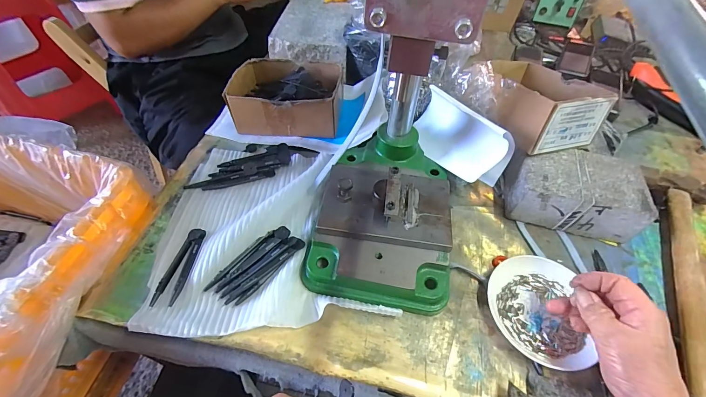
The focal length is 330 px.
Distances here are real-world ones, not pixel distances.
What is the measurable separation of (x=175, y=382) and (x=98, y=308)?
7.06 inches

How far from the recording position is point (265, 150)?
49.7 cm

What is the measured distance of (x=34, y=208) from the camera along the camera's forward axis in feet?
1.768

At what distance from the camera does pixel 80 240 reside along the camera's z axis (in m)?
0.355

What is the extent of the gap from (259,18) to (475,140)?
2.439 ft

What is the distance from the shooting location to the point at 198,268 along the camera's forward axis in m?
0.367

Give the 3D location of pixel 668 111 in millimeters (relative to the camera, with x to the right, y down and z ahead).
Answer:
(569, -157, 586)

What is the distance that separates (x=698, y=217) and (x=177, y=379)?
0.755m

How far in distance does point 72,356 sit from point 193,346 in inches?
4.88

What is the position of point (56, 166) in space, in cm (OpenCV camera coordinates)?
(-37.8, -4.1, 41.5)

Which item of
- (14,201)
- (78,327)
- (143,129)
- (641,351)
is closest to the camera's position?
(641,351)

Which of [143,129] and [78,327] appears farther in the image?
[143,129]

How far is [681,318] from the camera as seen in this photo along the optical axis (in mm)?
347

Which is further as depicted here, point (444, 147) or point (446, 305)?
point (444, 147)

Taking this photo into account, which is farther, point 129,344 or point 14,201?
point 14,201

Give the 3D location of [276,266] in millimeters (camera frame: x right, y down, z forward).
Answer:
(-85, 76, 362)

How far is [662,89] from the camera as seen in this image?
1.911 feet

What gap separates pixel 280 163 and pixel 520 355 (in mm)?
369

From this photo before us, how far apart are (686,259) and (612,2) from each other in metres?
0.711

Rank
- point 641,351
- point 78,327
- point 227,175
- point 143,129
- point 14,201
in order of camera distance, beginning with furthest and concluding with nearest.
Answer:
point 143,129 > point 14,201 > point 227,175 > point 78,327 > point 641,351

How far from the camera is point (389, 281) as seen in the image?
337 millimetres

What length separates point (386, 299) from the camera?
0.348 meters

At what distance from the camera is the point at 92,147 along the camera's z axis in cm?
112.2
